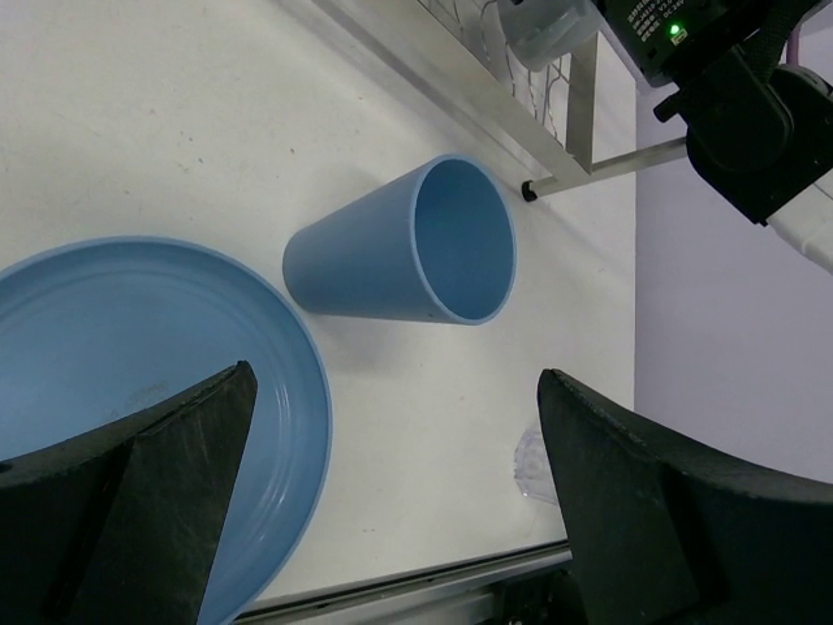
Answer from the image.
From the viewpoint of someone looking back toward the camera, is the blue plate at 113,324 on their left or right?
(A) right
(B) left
A
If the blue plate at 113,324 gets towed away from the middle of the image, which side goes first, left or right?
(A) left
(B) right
A
